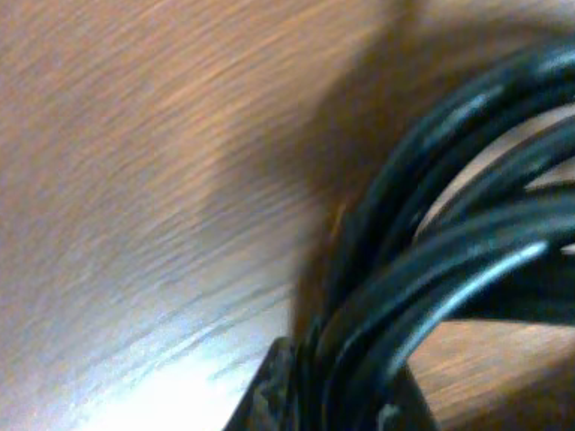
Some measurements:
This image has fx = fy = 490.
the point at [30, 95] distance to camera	9.4 centimeters
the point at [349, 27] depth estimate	8.3 centimeters
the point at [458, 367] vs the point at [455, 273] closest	the point at [455, 273]
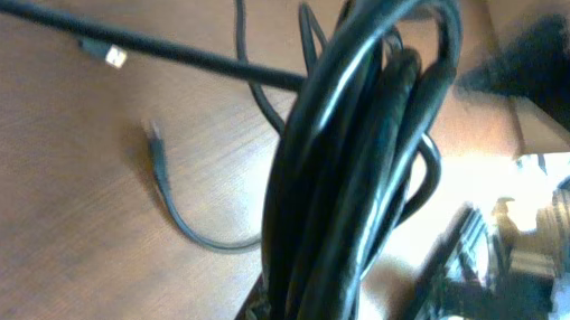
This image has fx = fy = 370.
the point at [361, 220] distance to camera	6.2 centimeters
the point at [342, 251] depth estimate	6.1 centimeters
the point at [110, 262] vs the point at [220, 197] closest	the point at [110, 262]
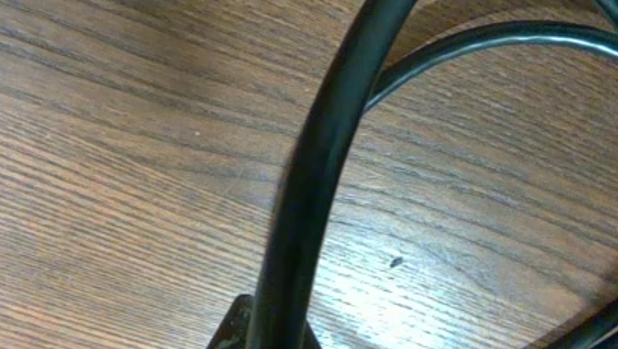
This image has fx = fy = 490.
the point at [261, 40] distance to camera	12.0 centimeters
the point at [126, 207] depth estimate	13.1 centimeters
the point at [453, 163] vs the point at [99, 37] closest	the point at [99, 37]
